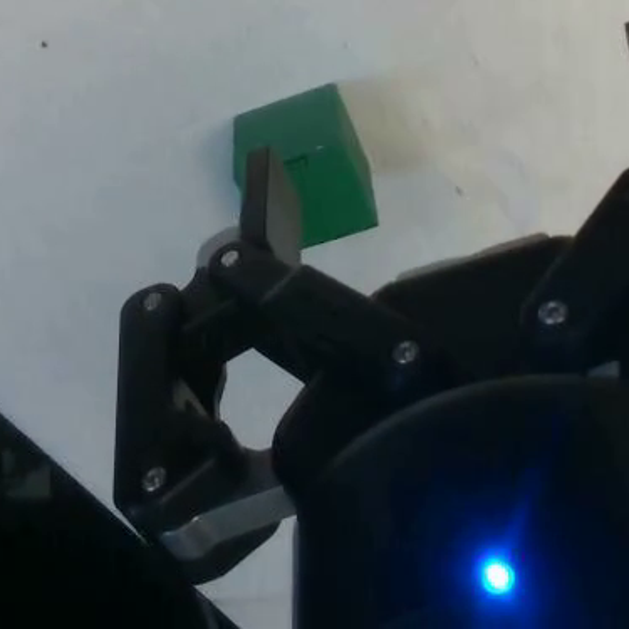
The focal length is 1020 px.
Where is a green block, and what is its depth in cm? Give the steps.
Position in the image: (307, 126)
Edge pixels: (278, 101), (325, 241)
Span in pixels = √((325 − 278)² + (241 − 101)²) = 148 px
Actual span ≈ 6.7 cm
Distance from the camera = focal length × actual span ÷ span in pixels = 1020 × 6.7 ÷ 148 = 46.2 cm
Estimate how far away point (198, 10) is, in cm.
43.6
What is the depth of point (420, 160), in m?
0.484
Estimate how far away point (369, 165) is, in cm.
48.6
